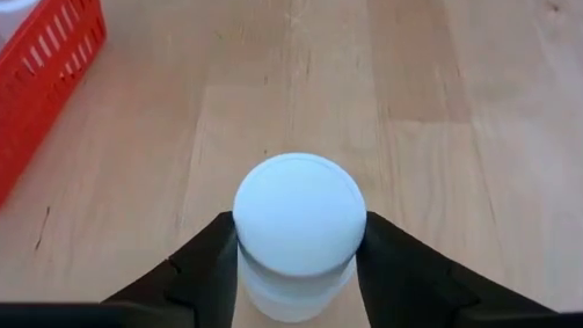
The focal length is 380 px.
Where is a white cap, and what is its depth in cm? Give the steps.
Position in the image: (299, 203)
Opposite edges: (233, 214), (365, 214)
Apparent span = 365 - 233 = 132 px
Physical span ≈ 3.7 cm
Distance = focal length * physical span / apparent span = 380 * 3.7 / 132 = 10.7 cm
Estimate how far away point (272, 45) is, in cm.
22.9
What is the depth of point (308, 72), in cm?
21.7
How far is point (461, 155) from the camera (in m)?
0.187
